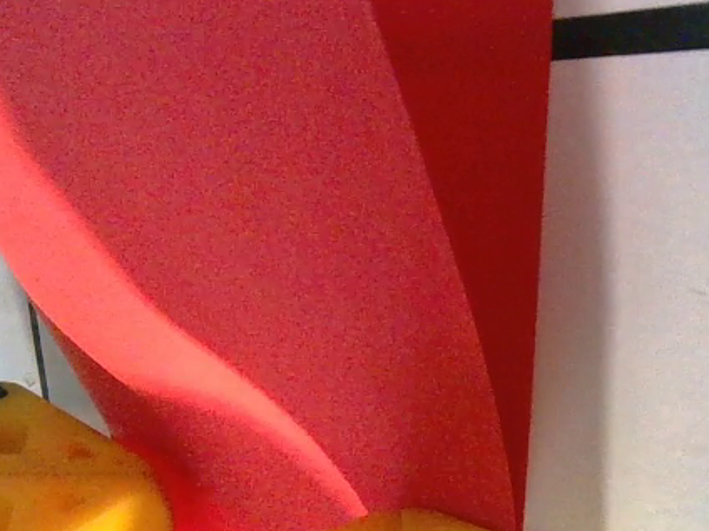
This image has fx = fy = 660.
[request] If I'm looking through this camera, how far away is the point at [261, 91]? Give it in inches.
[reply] 3.5
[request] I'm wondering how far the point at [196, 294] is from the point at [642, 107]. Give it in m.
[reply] 0.072
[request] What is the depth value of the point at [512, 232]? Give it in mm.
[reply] 71
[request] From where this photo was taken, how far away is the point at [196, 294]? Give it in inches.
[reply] 4.2
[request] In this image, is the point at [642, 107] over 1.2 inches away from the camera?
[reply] Yes
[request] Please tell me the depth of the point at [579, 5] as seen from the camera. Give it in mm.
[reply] 64
